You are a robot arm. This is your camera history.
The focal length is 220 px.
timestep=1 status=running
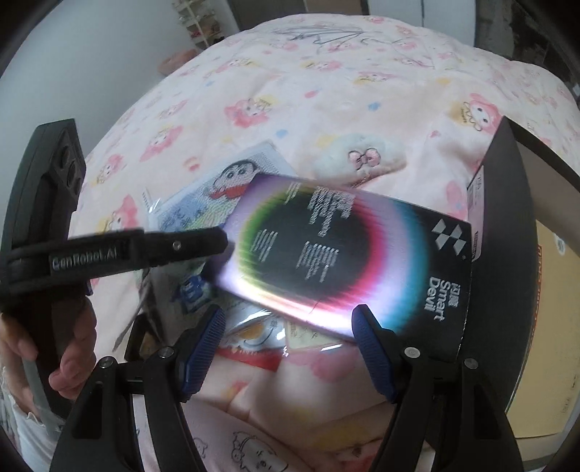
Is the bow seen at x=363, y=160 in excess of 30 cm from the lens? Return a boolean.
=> false
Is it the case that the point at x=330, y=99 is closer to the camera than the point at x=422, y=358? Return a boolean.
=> false
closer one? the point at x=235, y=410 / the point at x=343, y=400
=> the point at x=343, y=400
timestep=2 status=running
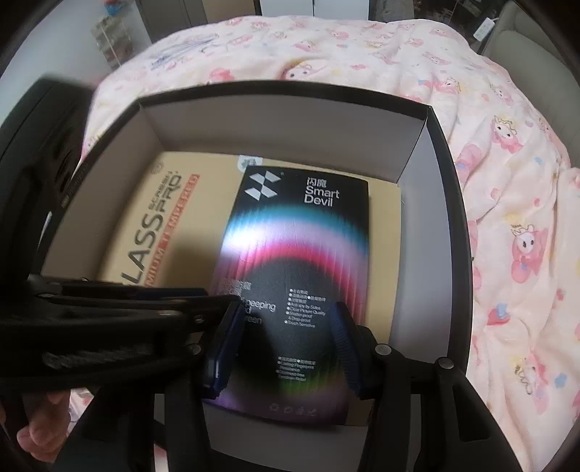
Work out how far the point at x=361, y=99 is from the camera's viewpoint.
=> 13.8 cm
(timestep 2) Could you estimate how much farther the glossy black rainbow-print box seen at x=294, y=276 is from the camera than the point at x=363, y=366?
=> 6.7 cm
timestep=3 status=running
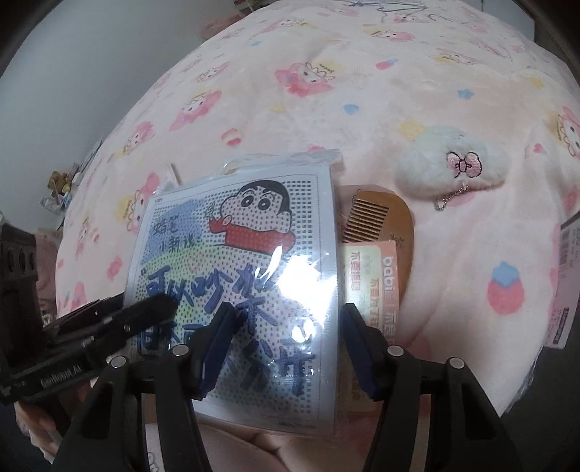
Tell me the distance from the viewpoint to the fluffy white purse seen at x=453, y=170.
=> 11.8 cm
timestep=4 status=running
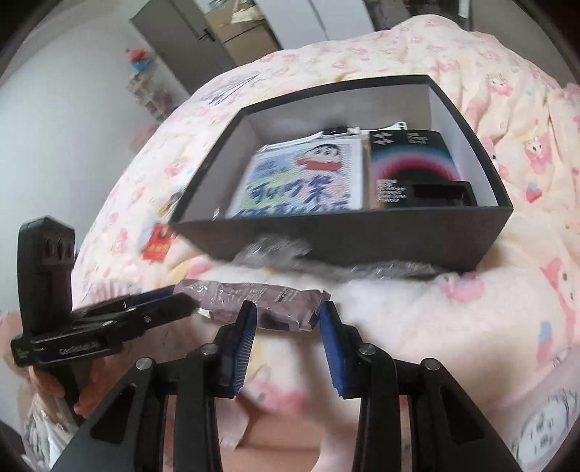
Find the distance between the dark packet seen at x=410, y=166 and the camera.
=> 20.4 cm
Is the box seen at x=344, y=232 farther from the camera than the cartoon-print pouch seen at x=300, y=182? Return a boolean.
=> false
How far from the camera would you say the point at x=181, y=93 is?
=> 211.4 cm
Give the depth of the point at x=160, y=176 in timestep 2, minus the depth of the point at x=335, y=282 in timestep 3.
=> 9.2 cm
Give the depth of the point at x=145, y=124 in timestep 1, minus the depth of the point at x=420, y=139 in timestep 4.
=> 17.3 cm
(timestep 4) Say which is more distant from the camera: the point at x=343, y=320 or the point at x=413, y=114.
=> the point at x=413, y=114
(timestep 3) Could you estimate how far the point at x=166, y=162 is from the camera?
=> 23.7 cm
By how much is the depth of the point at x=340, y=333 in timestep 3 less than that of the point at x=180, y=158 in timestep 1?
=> 17.2 cm
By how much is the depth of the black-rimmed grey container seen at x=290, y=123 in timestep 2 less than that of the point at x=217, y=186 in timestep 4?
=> 9.5 cm
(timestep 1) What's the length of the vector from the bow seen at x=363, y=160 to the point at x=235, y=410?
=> 25.9 cm
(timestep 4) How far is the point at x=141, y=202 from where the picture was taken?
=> 51.6 cm
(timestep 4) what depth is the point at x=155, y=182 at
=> 53.4 cm
